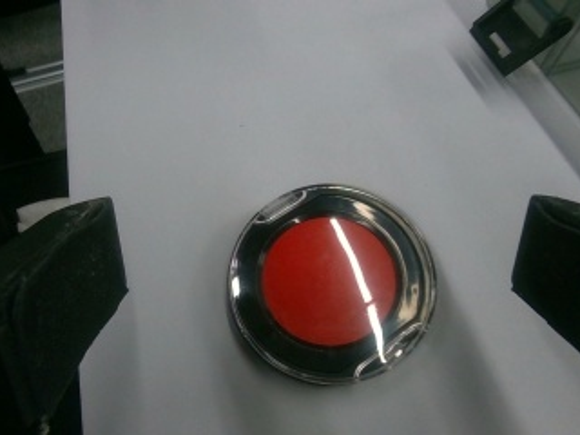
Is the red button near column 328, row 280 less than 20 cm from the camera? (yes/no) yes
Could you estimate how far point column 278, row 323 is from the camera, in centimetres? about 11.3 cm
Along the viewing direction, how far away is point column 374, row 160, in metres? about 0.144 m
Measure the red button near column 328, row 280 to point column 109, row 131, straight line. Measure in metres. about 0.106 m
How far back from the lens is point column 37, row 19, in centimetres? about 113.3 cm
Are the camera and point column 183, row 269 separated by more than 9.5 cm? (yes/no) yes
